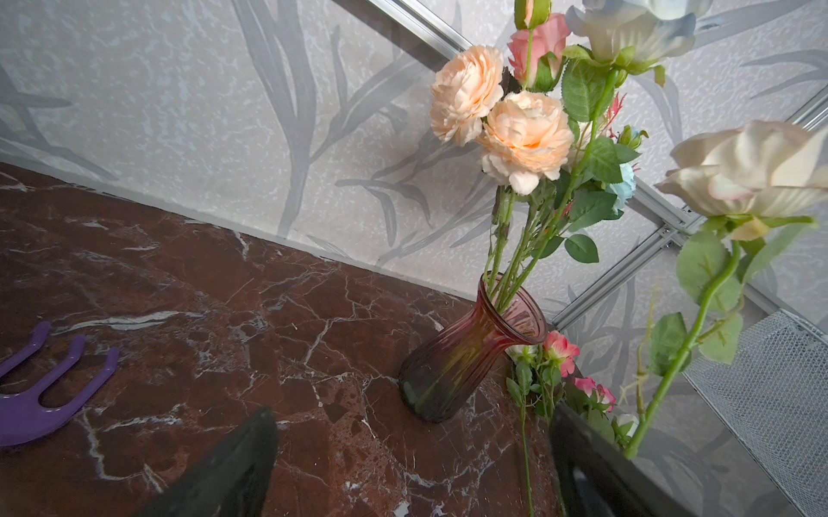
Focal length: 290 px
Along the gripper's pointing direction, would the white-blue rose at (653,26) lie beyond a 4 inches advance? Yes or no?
Yes.
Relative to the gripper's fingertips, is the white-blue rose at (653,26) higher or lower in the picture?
Higher.
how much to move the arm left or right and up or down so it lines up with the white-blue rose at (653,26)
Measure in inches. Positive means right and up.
[6.4, 5.1]
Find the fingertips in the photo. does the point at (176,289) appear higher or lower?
Higher.
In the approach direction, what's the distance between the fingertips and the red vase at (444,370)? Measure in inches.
8.9
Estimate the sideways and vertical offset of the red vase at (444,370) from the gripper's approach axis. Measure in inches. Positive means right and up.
[1.7, -8.7]
